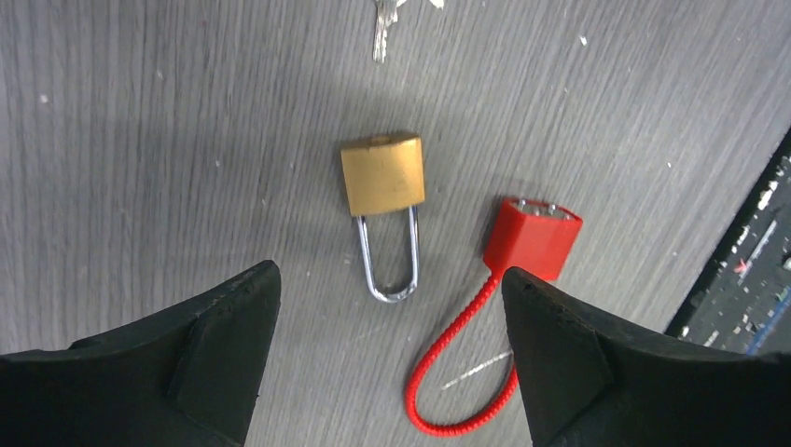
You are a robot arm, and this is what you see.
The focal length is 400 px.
Project the fingertip-to-thin metal key vector onto the approach axis: how long is it? (Unit: centimeters) Leave out the unit.
5.9
Project the fingertip-to-small brass padlock at (380, 158) vector onto the approach axis: how long is it? (Unit: centimeters) Leave out the unit.
2.7
Tell me the sideways offset of the thin metal key relative to the end effector. (Unit: centimeters) Leave out the unit. Count right as positive.
-0.2
